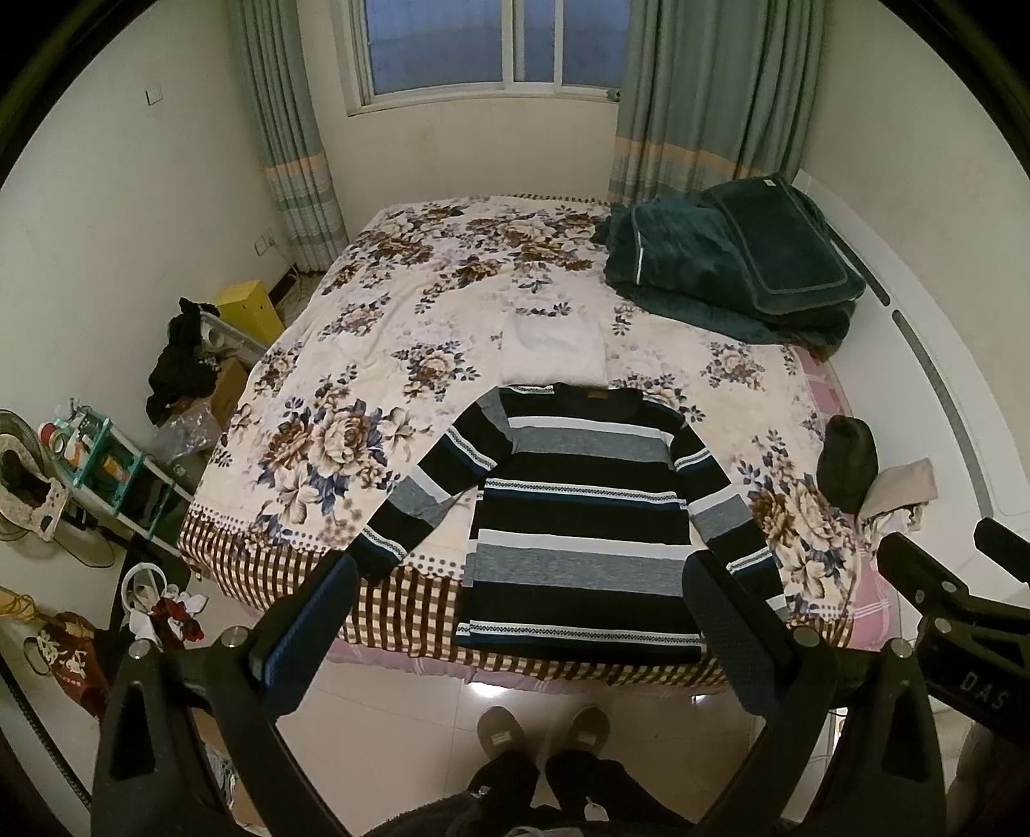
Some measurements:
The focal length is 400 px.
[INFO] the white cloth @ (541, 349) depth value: 36.9 inches.
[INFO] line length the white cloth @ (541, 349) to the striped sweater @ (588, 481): 13.5 inches.
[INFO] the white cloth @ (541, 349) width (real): 10.0 inches.
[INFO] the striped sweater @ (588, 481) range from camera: 31.2 inches.
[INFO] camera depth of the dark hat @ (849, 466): 29.0 inches.
